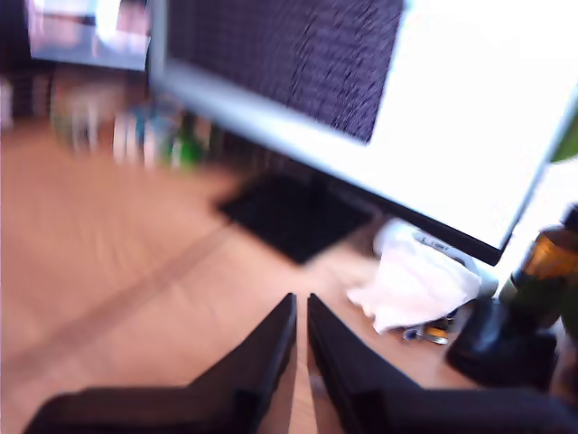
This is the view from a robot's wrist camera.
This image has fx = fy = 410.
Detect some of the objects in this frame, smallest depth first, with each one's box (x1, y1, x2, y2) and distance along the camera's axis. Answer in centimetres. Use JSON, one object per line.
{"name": "computer monitor", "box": [151, 0, 578, 265], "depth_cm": 37.0}
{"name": "black plastic object", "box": [446, 298, 557, 392], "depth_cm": 41.2}
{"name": "amber bottle", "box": [499, 203, 578, 328], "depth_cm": 43.5}
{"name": "small metal object", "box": [403, 326, 424, 341], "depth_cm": 43.9}
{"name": "small metal object", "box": [424, 327, 449, 344], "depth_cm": 44.6}
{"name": "white cloth", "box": [347, 234, 481, 333], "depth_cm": 45.4}
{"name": "black plastic object", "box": [219, 175, 371, 264], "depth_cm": 59.8}
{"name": "white bottle", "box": [144, 121, 157, 168], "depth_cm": 68.2}
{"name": "computer monitor", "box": [25, 0, 150, 71], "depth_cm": 68.2}
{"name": "white bottle", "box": [113, 114, 127, 164], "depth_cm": 69.3}
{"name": "white bottle", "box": [126, 115, 139, 164], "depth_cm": 69.7}
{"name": "green bottle", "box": [168, 114, 204, 168], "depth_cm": 70.3}
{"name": "white bottle", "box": [0, 79, 14, 129], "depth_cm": 74.8}

